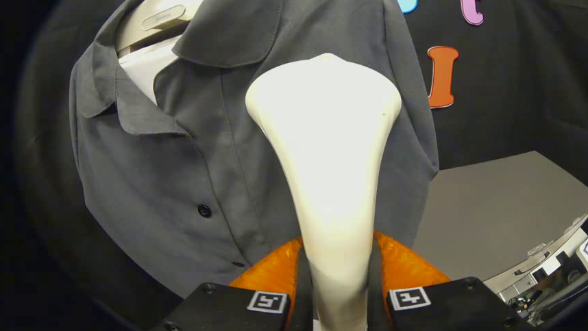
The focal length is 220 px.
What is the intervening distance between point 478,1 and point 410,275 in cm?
132.8

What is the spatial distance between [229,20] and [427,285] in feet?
0.792

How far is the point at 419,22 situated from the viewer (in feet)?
1.995

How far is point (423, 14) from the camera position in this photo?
58.2 centimetres

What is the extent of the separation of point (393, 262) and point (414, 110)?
0.520ft

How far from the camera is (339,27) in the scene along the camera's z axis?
0.509ft

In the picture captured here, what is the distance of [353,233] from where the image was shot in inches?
4.26

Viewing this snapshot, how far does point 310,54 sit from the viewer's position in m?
0.168

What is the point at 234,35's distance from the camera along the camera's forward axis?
0.506 feet

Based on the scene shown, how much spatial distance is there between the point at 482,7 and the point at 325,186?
1.303 metres

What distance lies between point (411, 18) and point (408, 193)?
0.876 m

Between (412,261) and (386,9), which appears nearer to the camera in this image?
(412,261)

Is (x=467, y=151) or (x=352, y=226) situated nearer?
(x=352, y=226)

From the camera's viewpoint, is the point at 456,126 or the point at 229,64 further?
the point at 456,126

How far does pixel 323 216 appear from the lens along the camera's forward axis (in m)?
0.109

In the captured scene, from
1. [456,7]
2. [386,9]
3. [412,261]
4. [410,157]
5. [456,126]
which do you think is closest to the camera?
[412,261]

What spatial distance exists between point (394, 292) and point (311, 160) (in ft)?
0.268

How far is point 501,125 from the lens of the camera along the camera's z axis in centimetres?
83.8

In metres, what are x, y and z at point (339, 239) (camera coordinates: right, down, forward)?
(0.022, 0.045, 0.108)

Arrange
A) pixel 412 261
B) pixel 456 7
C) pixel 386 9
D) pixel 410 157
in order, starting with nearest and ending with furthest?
pixel 412 261, pixel 386 9, pixel 410 157, pixel 456 7

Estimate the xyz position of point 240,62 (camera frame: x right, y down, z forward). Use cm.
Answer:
(-5.0, -9.8, 16.8)

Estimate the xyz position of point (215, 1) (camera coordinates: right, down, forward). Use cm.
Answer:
(-7.7, -14.8, 12.2)

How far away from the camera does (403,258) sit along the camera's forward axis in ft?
0.333
